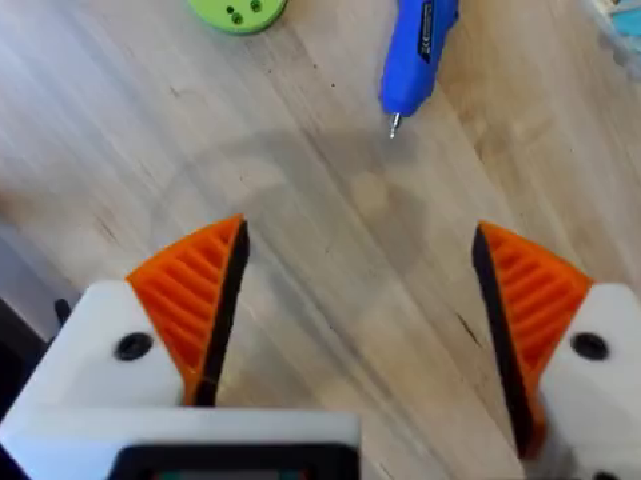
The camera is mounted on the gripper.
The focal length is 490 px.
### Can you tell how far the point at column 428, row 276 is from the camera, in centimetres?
51.4

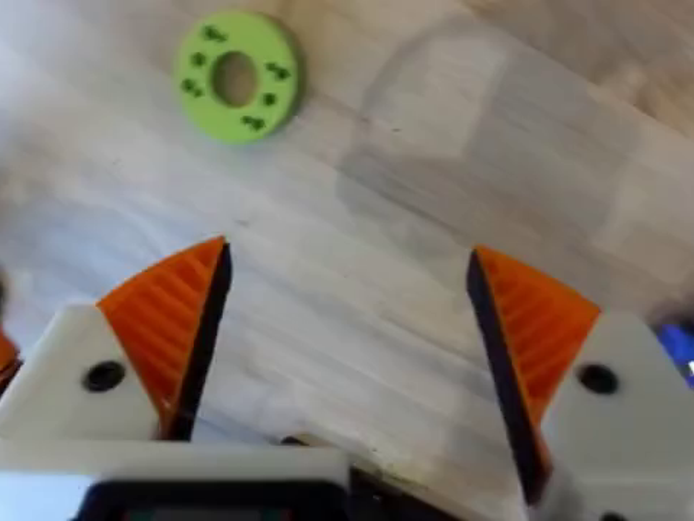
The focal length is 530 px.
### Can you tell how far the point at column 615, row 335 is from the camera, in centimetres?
16.7

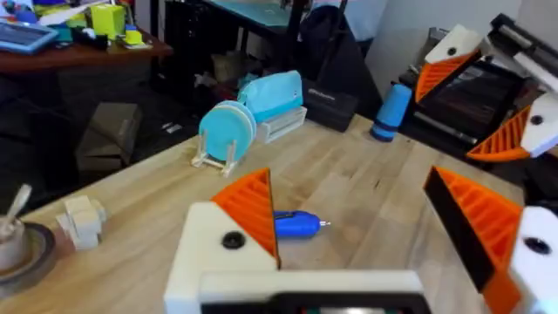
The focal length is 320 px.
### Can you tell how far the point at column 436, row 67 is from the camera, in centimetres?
39.1

